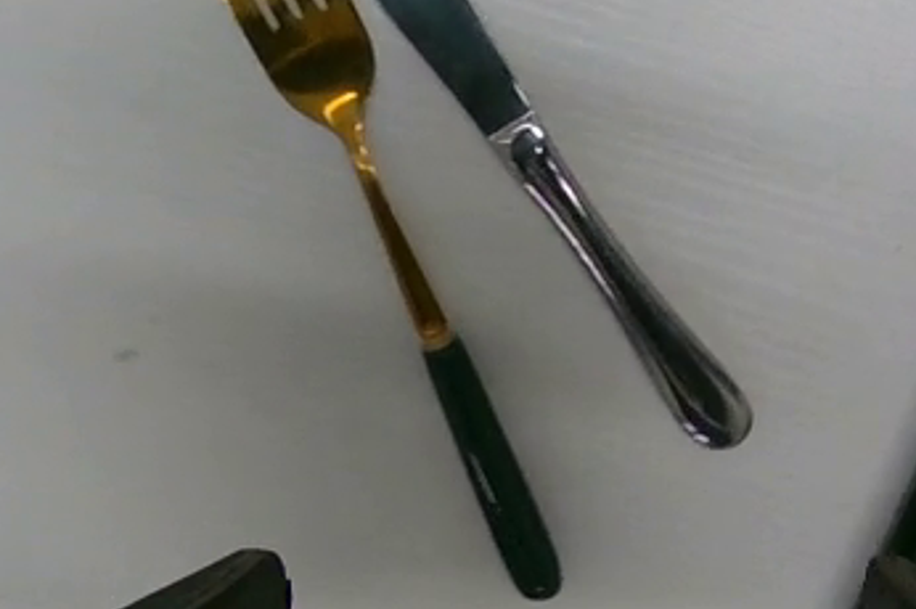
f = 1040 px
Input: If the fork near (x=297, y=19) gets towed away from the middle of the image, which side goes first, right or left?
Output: Left
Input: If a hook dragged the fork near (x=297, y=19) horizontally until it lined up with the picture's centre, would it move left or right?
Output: Right
